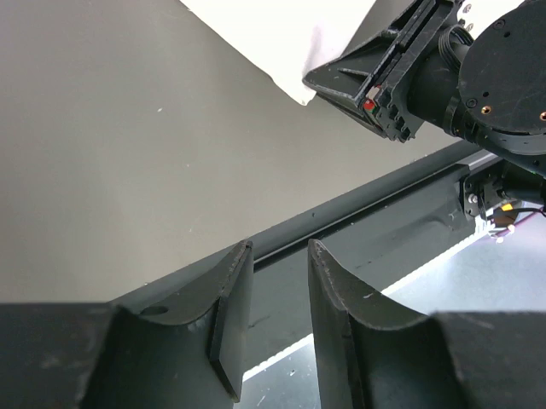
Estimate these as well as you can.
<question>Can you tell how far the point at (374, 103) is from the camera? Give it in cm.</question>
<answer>Approximately 25.0 centimetres.</answer>
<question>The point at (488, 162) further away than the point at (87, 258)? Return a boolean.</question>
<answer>true</answer>
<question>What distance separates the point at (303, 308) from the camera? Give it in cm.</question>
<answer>It's 39.3 centimetres away.</answer>
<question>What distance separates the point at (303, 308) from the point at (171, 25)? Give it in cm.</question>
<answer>My estimate is 31.7 centimetres.</answer>
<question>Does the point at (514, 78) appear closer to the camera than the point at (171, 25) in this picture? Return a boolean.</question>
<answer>true</answer>
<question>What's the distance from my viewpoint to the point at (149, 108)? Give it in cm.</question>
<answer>Looks like 26.9 centimetres.</answer>
